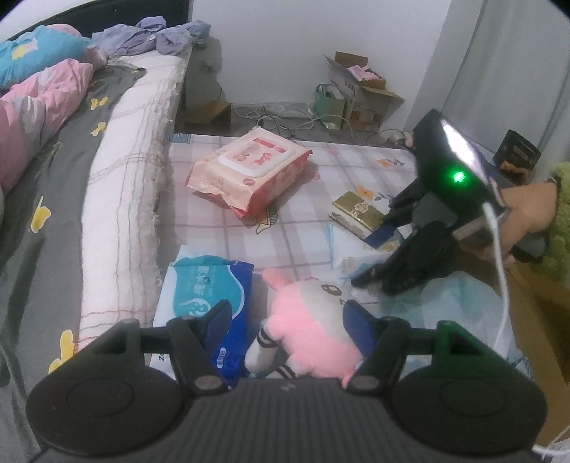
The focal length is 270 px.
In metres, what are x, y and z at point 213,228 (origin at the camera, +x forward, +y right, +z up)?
(0.343, -0.100, 0.021)

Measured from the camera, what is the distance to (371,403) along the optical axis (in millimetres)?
52

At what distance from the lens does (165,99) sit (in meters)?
0.493

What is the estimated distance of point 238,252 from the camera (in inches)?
12.90

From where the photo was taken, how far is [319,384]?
0.060 meters

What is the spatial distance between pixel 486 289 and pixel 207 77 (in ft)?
5.993

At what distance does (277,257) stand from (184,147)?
0.286 m

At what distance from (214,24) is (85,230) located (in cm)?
162.6

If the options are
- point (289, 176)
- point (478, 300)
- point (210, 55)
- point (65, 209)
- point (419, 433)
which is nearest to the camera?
point (419, 433)

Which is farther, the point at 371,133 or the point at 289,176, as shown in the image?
the point at 371,133

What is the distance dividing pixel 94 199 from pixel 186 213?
133mm

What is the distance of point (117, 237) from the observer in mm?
229

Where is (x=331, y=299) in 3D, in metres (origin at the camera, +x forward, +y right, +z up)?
(0.213, 0.035, -0.045)

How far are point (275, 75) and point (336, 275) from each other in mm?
1692

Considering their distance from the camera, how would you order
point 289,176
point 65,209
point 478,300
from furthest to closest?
point 289,176, point 65,209, point 478,300

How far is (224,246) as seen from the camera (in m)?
0.328

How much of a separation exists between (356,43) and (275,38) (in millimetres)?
577

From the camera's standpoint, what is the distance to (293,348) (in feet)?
0.654

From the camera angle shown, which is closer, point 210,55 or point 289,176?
point 289,176

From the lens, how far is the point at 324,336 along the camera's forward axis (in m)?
0.195

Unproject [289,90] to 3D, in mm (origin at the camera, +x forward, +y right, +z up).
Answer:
(1644, 8, 1083)

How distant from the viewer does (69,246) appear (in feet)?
0.749

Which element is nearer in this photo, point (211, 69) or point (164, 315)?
point (164, 315)
